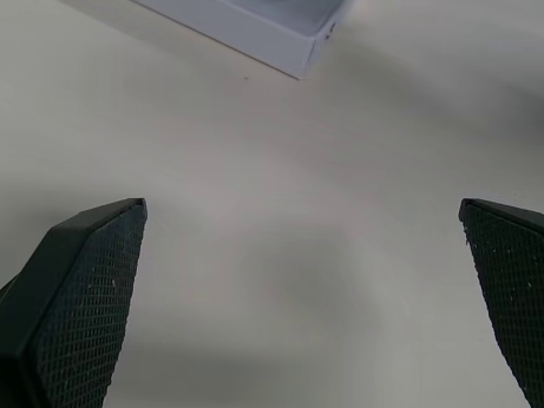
Measured from the camera, the closer of pixel (45, 2) and pixel (299, 280) is pixel (299, 280).
The camera is separated from pixel (89, 322) by 7 cm.
From the camera's viewpoint, the closer of pixel (223, 51) and pixel (528, 315) is pixel (528, 315).
